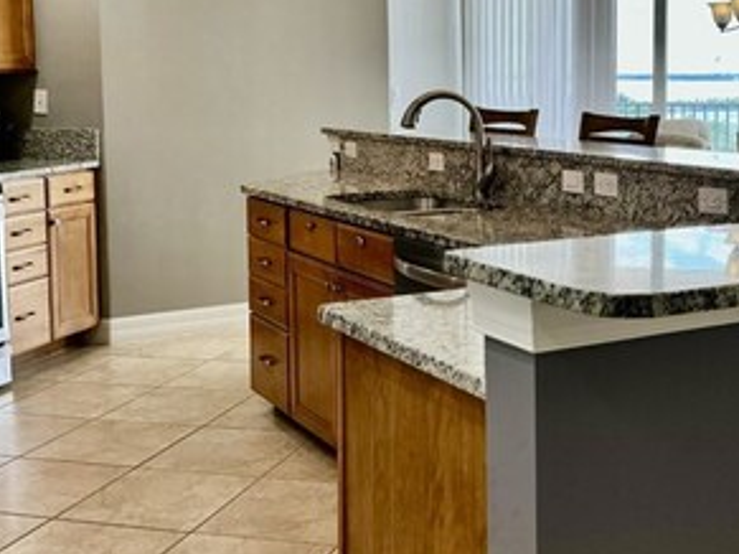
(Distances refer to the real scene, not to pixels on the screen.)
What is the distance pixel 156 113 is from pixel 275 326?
6.61ft

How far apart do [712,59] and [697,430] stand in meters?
6.58

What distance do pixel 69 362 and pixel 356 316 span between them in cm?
398

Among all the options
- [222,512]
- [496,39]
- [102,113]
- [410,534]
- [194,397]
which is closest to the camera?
[410,534]

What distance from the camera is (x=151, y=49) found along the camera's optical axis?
573 centimetres

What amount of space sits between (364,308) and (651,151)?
1820 mm

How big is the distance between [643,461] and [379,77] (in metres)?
5.27

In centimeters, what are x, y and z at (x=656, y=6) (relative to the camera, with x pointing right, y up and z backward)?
(203, 191, -742)

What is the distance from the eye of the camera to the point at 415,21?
285 inches

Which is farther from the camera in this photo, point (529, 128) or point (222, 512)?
point (529, 128)

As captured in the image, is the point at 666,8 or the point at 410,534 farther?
the point at 666,8

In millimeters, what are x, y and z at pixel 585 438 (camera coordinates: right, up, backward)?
(261, -194, -1316)

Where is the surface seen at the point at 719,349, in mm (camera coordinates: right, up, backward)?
(455, -95, -1387)

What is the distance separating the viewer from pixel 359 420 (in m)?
1.82

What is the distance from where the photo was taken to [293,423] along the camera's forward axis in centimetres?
432

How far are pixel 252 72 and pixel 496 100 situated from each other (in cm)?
208

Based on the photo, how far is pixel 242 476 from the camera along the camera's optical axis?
380 cm

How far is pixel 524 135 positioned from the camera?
4520mm

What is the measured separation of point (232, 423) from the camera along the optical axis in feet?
14.4

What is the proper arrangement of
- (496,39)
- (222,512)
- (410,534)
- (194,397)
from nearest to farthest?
(410,534)
(222,512)
(194,397)
(496,39)

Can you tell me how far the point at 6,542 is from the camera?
3.38m

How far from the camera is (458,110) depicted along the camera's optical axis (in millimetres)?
7602

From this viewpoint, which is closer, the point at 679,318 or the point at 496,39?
the point at 679,318
